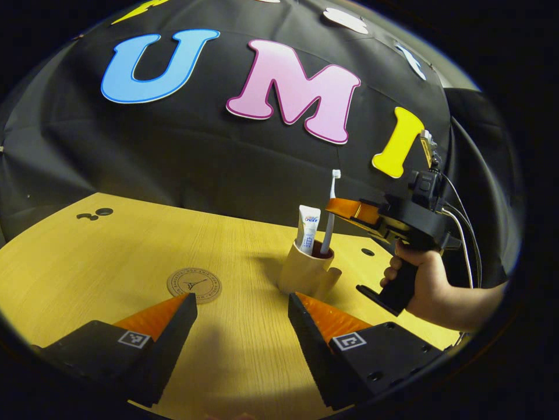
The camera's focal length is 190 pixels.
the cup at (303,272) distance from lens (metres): 0.28
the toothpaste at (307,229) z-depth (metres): 0.31
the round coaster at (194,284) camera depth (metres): 0.25
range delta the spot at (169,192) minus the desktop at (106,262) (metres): 0.28
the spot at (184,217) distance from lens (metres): 0.47
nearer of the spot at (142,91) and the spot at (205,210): spot at (142,91)
